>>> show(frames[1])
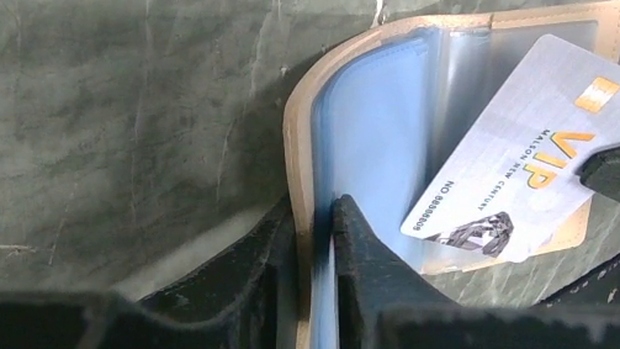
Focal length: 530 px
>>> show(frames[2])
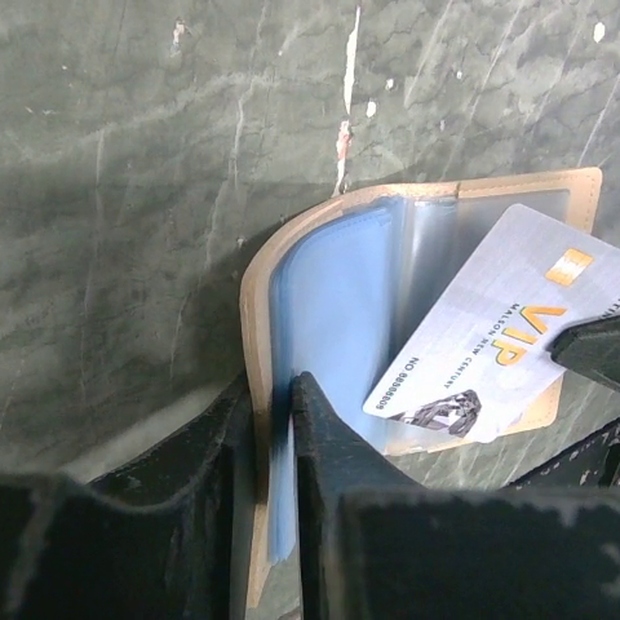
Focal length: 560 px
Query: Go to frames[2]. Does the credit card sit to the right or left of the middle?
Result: Right.
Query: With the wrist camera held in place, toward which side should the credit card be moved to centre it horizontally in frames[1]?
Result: Left.
